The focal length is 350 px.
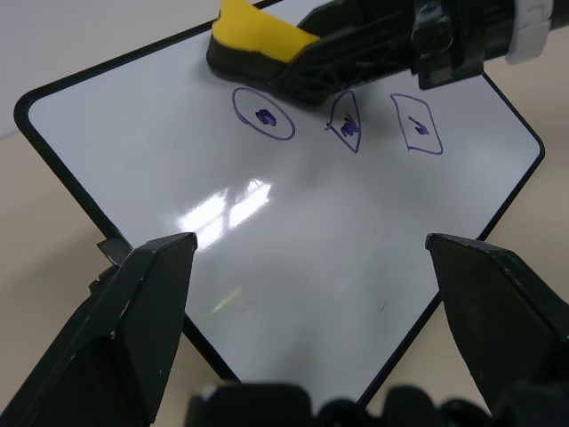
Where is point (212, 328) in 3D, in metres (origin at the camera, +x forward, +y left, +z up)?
(0.144, 0.029, -0.047)

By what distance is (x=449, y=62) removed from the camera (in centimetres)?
14.4

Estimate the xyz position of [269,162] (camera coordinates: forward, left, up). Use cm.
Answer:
(17.7, 0.7, 2.7)

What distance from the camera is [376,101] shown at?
0.22 meters

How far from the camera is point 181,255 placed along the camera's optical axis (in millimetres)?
96

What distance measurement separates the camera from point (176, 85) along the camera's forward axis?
170mm

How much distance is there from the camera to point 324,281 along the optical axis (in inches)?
6.62

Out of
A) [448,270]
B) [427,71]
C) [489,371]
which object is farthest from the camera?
[427,71]

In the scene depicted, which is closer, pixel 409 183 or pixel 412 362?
pixel 412 362

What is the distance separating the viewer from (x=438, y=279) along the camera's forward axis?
0.336 feet

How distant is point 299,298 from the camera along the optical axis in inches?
6.34

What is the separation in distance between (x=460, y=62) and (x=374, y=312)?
0.389 feet

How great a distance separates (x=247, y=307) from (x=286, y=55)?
11.8 centimetres

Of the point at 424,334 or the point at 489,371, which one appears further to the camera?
the point at 424,334

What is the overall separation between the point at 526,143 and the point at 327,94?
18.4 cm

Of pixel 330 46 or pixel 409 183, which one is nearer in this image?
pixel 330 46

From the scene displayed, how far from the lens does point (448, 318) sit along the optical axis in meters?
0.10

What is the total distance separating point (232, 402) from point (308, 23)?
0.18 metres

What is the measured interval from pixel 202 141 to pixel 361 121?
0.315 ft

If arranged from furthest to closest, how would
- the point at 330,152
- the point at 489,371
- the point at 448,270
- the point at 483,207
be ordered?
the point at 483,207
the point at 330,152
the point at 448,270
the point at 489,371

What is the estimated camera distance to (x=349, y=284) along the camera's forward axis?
172 mm

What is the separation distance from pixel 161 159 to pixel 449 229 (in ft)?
0.54

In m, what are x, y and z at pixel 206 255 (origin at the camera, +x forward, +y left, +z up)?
(0.151, 0.034, -0.017)
